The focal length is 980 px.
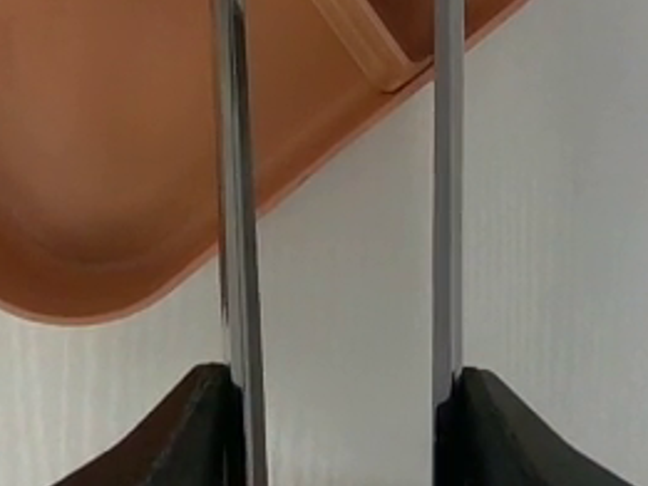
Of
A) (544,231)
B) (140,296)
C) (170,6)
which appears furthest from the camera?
(544,231)

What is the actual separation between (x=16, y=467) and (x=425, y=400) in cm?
12.6

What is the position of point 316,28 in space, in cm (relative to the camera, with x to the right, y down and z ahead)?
(-0.2, -6.1, 28.0)

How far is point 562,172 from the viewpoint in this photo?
29.3 cm

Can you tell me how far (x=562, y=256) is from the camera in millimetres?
297

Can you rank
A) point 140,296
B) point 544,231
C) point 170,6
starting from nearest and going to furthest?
point 140,296 < point 170,6 < point 544,231

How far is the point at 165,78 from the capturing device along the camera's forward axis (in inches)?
10.98

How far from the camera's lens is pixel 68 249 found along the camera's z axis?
28.3 centimetres

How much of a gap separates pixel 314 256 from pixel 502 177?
0.06m

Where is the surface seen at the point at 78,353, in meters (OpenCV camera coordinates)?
(-0.073, 0.033, 0.292)

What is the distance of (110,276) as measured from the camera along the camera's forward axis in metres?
0.28

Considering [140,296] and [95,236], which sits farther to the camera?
[95,236]

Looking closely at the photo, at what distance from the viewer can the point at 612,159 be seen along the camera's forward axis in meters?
0.29

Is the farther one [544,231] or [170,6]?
[544,231]

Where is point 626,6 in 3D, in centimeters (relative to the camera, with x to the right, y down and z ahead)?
(9.0, -7.0, 28.7)

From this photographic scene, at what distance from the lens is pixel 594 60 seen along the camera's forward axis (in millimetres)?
289

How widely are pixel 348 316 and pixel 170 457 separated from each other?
0.19 m

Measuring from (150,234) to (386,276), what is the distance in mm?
71

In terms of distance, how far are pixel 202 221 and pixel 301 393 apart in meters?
0.06

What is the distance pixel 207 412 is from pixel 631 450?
22.1 cm

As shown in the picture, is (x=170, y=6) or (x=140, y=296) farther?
(x=170, y=6)

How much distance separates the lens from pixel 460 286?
295 mm

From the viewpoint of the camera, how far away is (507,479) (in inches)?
4.03
